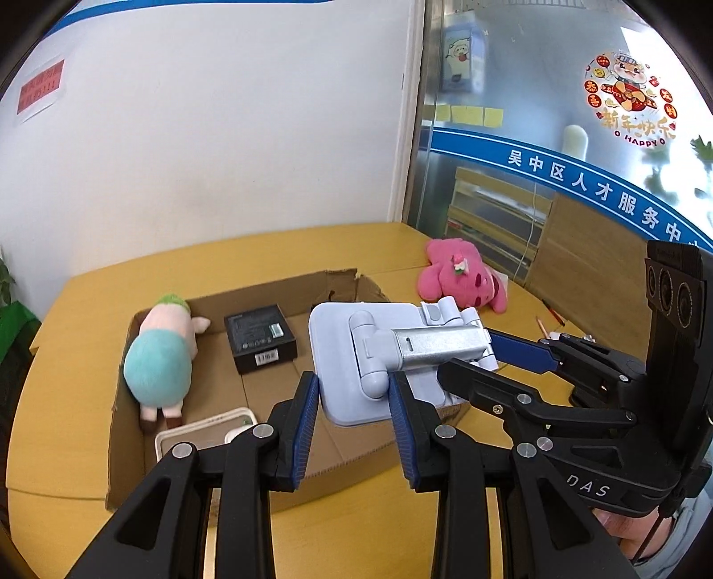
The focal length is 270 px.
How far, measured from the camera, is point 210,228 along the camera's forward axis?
0.819 meters

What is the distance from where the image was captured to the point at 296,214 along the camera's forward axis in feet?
3.131

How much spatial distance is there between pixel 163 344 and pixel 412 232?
982 mm

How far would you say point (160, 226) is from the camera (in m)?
0.716

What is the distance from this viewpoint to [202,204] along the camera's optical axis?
75.8cm

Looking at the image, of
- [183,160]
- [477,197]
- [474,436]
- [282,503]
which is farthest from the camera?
[477,197]

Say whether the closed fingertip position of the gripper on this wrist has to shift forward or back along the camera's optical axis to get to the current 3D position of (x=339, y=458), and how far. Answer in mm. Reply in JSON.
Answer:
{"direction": "forward", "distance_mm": 173}

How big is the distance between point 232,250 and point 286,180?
12.28 inches

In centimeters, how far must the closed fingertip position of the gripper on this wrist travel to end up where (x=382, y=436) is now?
25.2

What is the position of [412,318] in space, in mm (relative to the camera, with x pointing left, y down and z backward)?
(-35, 7, -157)

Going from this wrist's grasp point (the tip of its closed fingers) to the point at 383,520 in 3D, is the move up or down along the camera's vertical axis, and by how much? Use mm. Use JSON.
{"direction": "down", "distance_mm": 211}

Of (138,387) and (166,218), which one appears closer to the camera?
(138,387)

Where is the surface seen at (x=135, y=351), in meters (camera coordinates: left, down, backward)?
(0.276, 0.056, -0.266)

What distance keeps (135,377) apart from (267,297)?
0.922ft

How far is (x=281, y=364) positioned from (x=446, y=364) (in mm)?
340

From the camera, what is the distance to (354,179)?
984 mm

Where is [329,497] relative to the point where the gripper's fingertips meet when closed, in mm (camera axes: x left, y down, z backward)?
(27, 188, -134)

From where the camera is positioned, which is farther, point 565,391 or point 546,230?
point 546,230

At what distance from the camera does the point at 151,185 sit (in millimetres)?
628

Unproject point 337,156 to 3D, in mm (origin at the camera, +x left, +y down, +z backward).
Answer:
(54, -549, -897)

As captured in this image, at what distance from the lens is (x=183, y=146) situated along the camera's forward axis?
2.035 feet

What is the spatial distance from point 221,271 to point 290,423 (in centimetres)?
68.7

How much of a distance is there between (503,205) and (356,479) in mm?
910

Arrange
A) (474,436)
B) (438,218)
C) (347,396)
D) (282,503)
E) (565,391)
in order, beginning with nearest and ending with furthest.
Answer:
(347,396) → (282,503) → (474,436) → (565,391) → (438,218)

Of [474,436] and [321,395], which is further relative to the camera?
[474,436]

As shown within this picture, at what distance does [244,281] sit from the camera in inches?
25.21

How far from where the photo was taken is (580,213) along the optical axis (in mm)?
545
